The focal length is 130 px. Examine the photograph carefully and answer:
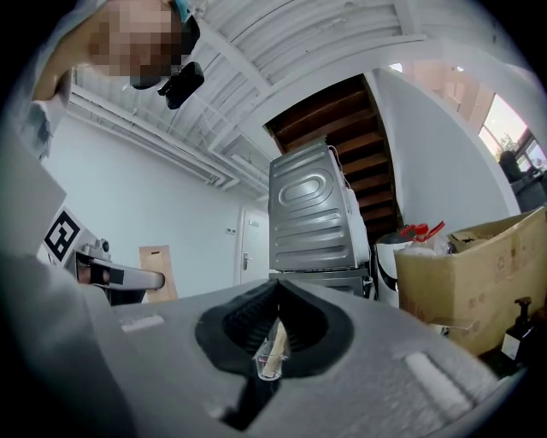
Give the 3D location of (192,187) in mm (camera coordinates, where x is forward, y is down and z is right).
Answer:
(1836, -430, -1354)

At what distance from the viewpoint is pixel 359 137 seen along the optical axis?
1279 mm

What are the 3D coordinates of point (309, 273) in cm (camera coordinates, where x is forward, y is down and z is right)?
(59.2, 28.9, 16.1)

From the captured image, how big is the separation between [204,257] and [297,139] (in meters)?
2.151

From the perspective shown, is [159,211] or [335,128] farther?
[159,211]

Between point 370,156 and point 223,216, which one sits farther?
point 223,216

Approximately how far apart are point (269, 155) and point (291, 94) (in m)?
0.880

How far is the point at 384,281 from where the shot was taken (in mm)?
872

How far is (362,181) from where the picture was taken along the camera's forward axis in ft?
5.152

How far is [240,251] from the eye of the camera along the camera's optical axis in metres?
2.315

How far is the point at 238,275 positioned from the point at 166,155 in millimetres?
2251

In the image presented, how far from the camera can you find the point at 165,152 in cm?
138.7

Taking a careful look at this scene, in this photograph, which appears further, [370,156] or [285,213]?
[370,156]

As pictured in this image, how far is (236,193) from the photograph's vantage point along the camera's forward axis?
8.447 feet

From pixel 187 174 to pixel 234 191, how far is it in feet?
3.153

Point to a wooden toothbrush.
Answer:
(276, 352)

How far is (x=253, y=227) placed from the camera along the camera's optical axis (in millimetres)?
2745

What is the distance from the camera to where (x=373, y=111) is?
101.0cm
